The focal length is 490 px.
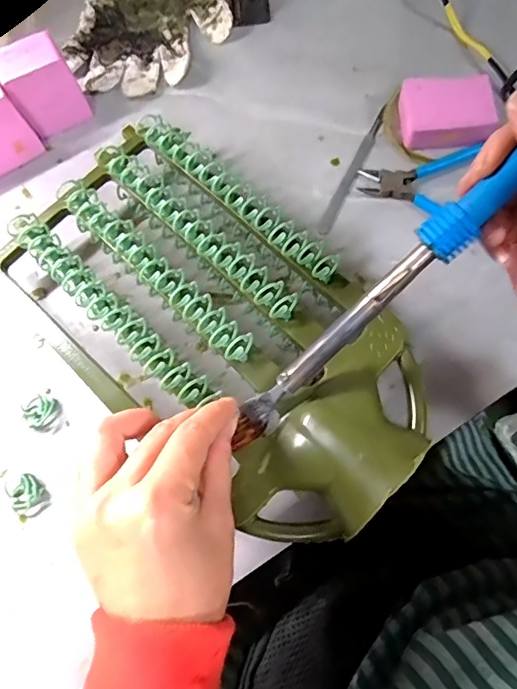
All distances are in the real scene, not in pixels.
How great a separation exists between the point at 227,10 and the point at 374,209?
25.6 cm

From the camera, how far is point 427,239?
259 mm

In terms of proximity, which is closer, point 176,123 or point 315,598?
point 315,598

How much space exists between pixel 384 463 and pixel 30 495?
0.253 metres

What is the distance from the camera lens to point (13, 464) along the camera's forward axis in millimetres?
377

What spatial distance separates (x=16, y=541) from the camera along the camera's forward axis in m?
0.361

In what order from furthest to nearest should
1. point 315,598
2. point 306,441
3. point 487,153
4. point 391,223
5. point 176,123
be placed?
point 176,123 > point 391,223 > point 315,598 > point 306,441 > point 487,153

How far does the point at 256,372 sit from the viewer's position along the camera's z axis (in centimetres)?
33.6

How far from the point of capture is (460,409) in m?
0.353

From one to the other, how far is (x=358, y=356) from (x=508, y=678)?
0.202 meters

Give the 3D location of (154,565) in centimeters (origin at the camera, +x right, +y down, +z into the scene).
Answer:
(-4.7, 10.1, 23.0)

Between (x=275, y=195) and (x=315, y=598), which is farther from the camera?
(x=275, y=195)

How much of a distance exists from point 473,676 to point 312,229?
0.325m

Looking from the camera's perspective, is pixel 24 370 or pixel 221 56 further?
pixel 221 56

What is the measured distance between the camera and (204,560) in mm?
239

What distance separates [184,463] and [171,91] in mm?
377

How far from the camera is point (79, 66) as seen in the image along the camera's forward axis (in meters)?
0.477

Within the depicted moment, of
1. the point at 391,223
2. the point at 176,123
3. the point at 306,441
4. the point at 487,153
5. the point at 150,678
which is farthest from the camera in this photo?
the point at 176,123

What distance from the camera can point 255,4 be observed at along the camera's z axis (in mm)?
487

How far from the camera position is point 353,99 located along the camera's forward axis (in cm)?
44.6

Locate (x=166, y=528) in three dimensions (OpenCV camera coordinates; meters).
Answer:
(-0.042, 0.083, 0.230)

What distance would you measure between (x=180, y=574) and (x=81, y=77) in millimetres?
462

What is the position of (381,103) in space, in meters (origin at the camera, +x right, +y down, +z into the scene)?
(0.112, -0.220, 0.438)
